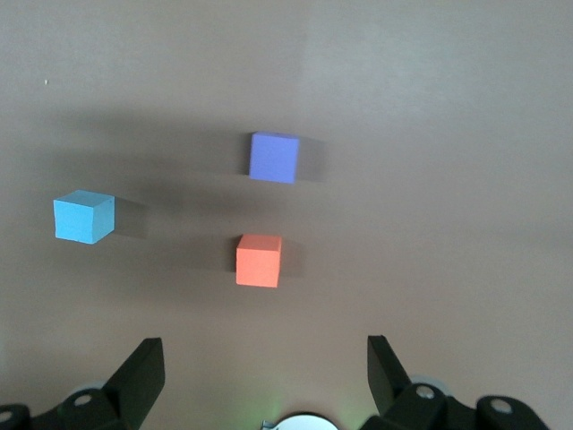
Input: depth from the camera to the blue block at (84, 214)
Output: 0.503 m, roughly.
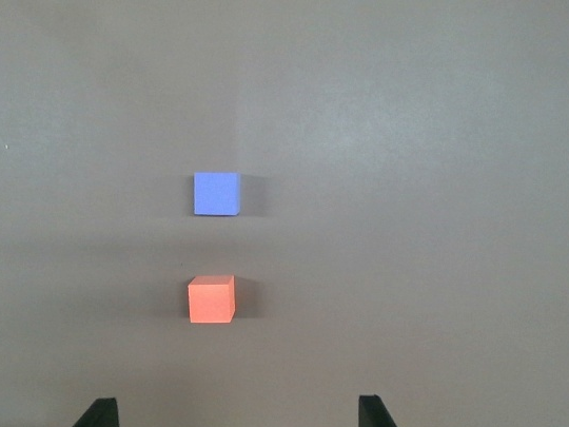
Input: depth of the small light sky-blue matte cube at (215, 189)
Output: 0.583 m, roughly.
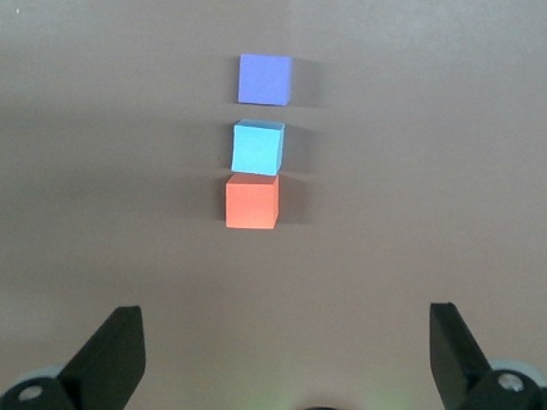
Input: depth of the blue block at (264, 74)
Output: 0.601 m, roughly.
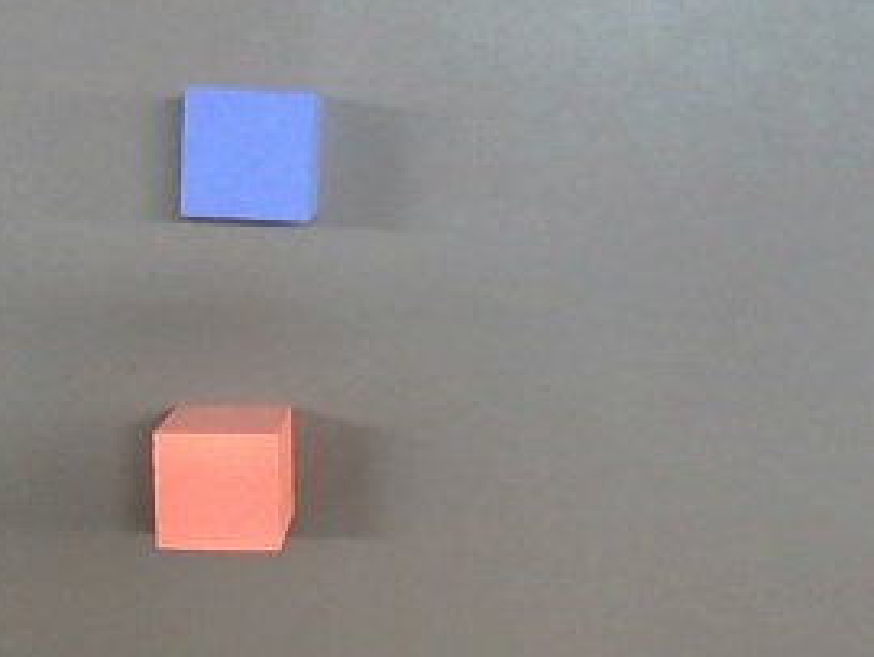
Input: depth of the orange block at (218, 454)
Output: 0.614 m, roughly.
